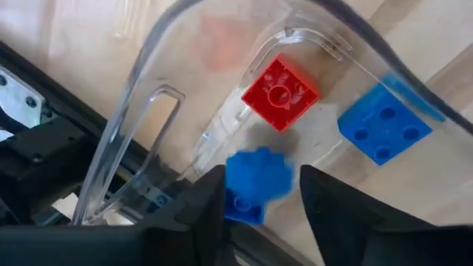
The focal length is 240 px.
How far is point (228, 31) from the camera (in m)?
0.15
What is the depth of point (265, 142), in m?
0.18
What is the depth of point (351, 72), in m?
0.14
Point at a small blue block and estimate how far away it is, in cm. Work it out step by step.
Position in the image: (380, 125)
Opposite edges: (355, 103), (406, 148)
Size in pixels = sqrt((406 - 355)^2 + (148 - 103)^2) = 68 px
Actual size ≈ 3.6 cm
Distance from the camera = focal length * actual size / size in pixels = 240 * 3.6 / 68 = 12.7 cm
